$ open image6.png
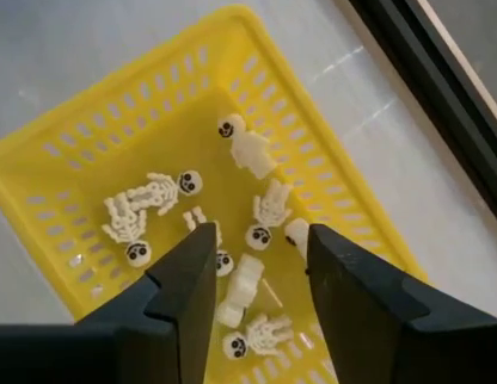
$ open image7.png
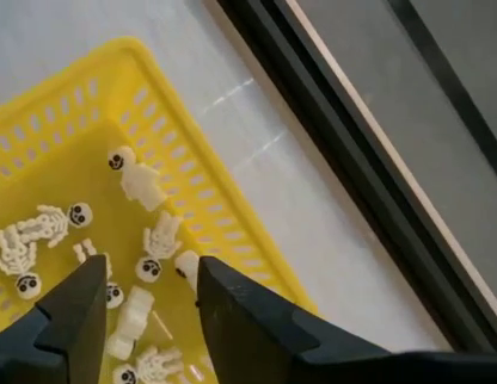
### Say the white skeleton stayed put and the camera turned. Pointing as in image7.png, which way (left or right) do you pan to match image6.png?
left

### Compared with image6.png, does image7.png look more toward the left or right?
right

